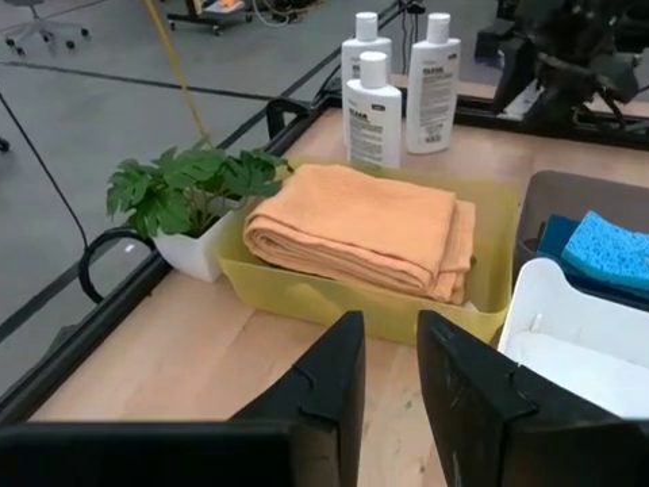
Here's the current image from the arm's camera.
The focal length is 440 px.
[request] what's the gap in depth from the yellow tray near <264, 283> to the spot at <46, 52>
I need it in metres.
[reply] Around 3.457 metres deeper.
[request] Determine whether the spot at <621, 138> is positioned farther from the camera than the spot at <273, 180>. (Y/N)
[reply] Y.
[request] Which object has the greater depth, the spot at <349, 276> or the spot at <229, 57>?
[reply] The spot at <229, 57> sits farther back.
